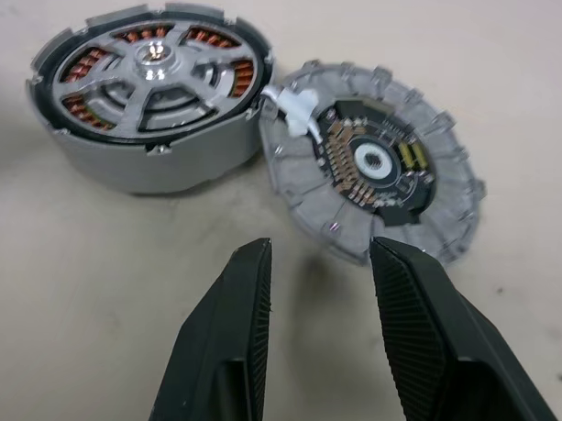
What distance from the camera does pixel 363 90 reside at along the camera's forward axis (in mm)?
138

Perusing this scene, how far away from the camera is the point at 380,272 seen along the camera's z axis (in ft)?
0.289

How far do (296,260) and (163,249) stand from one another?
4.5 cm

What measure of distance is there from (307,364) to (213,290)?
0.040 meters

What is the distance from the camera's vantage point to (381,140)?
0.132 metres

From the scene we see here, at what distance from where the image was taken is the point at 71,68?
0.128 m

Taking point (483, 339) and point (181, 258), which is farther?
point (181, 258)

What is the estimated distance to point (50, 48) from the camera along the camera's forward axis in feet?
0.420

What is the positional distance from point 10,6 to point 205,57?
0.419ft

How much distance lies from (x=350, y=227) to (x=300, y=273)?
25 millimetres

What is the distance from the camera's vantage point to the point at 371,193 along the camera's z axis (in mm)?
120

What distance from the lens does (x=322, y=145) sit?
0.122 meters

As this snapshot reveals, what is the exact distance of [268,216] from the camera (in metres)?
0.132

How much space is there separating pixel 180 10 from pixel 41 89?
0.201ft

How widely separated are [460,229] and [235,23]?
0.116m

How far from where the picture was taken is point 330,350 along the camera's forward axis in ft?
0.329

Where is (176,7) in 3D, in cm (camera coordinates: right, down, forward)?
(-4.2, -8.2, 14.4)

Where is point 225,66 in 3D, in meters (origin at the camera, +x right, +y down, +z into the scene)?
(-0.020, -0.053, 0.132)

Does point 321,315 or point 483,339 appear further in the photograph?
point 321,315

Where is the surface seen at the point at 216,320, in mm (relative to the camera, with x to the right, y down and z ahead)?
(-11, 20, 64)
